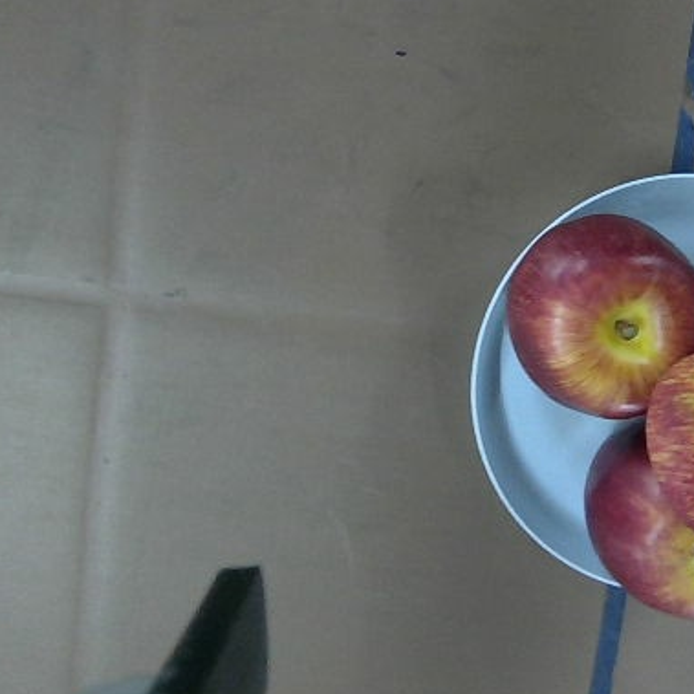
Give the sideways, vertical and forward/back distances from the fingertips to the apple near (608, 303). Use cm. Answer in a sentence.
You'd move 4.1 cm to the right, 3.4 cm up and 14.6 cm forward.
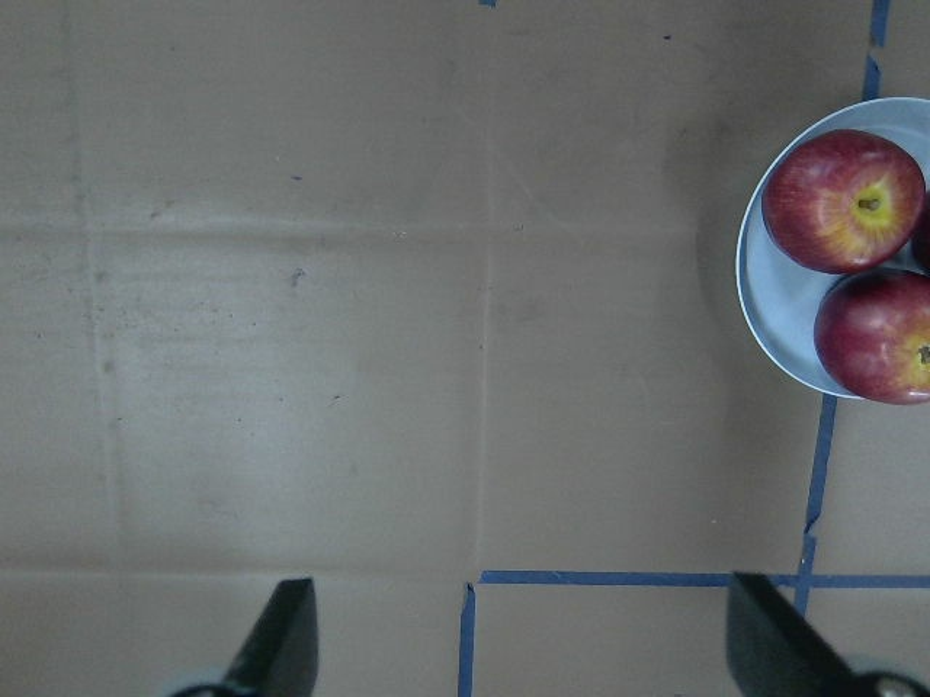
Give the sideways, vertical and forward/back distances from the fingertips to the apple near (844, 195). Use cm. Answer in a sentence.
You'd move 18.4 cm to the right, 11.9 cm up and 20.7 cm forward.
